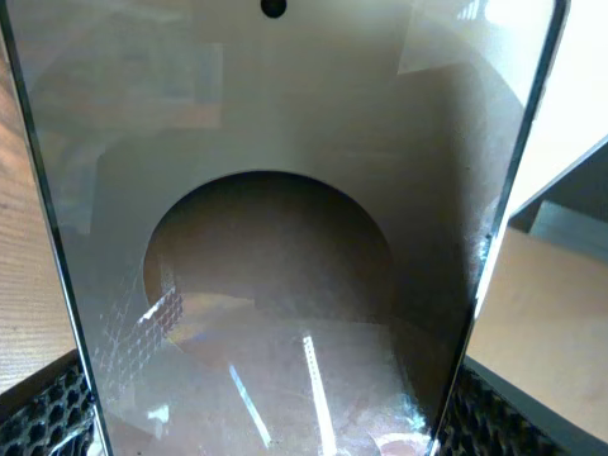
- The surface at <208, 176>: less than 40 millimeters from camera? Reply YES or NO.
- NO.
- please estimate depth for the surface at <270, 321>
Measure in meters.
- 0.08 meters.
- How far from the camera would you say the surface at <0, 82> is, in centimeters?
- 18 centimeters.
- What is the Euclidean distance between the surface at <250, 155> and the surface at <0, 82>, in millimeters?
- 187 millimeters.
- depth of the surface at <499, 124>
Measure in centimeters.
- 7 centimeters.
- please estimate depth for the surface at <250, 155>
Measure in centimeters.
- 7 centimeters.
